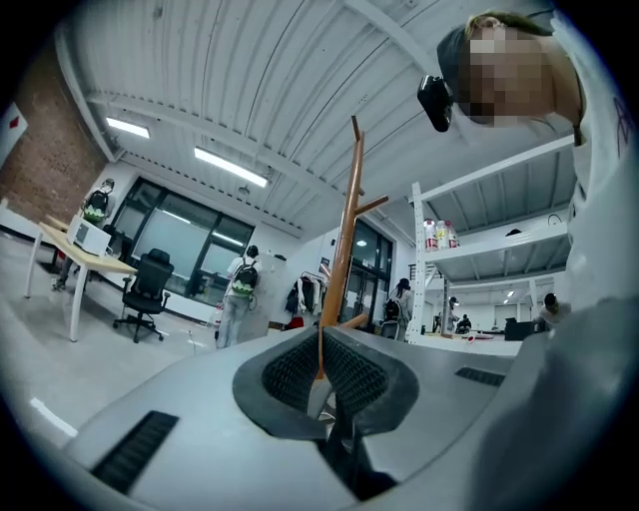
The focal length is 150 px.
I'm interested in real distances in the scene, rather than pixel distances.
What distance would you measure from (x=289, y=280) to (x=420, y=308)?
10.394 feet

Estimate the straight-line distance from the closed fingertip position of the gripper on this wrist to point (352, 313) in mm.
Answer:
5101

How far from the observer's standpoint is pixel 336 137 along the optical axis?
1.56 meters

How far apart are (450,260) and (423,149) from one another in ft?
5.21

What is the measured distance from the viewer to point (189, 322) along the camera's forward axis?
7.475 ft

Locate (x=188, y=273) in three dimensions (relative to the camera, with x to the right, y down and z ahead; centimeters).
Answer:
(-297.0, 44.8, 277.6)

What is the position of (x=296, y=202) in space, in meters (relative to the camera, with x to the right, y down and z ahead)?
(-0.474, -1.065, 2.958)

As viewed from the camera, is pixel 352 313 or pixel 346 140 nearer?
pixel 346 140

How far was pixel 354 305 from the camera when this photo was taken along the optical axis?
4803mm

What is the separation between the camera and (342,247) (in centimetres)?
31.2

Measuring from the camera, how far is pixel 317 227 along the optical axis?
347.9cm

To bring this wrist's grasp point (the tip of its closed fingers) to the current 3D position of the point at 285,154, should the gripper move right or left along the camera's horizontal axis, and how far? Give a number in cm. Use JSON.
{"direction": "left", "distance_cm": 49.6}

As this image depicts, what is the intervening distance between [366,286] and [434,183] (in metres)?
4.14

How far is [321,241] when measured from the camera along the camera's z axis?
14.152ft

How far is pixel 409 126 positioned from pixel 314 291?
3404 millimetres

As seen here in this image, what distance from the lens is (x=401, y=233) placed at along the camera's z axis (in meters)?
4.94

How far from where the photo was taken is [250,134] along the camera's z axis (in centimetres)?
161.4

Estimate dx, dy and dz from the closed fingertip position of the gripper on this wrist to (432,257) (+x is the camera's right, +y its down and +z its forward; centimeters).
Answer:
(57.7, -3.4, 56.1)

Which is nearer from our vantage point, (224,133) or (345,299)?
(224,133)

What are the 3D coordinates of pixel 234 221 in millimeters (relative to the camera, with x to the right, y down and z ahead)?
(-2163, -846, 3493)

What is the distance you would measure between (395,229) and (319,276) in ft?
10.24

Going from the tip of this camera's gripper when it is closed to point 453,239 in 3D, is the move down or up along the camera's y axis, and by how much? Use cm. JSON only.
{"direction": "up", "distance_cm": 13.7}

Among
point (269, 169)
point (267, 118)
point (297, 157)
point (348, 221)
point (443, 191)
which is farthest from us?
point (269, 169)

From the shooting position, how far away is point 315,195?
2644mm

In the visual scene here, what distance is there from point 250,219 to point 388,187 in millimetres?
3063

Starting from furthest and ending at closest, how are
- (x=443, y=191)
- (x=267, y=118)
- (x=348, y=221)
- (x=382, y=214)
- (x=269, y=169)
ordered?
(x=382, y=214), (x=269, y=169), (x=267, y=118), (x=443, y=191), (x=348, y=221)

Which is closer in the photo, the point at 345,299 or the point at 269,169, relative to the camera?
the point at 269,169
